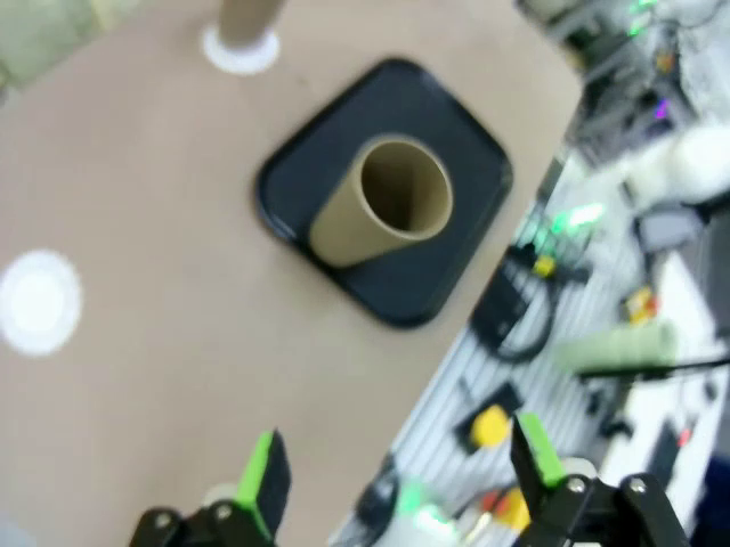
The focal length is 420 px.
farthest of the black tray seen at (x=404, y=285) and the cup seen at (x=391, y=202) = The black tray
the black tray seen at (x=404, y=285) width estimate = 25.8 cm
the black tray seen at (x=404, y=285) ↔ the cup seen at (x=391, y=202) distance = 11.6 cm
